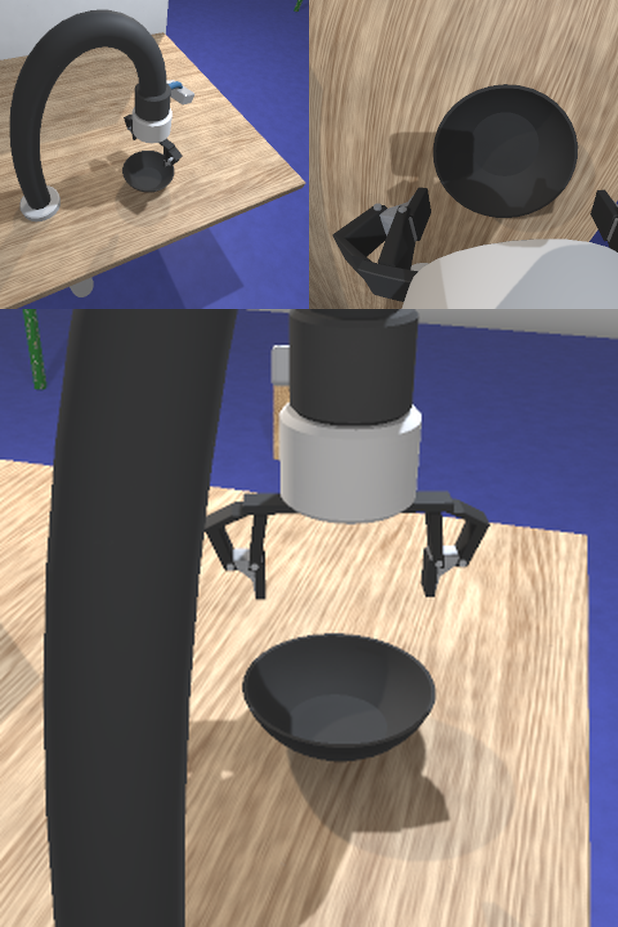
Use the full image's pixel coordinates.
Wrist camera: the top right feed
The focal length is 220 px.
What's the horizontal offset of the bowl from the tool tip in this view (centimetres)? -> left 0.2 cm
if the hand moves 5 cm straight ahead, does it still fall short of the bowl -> yes
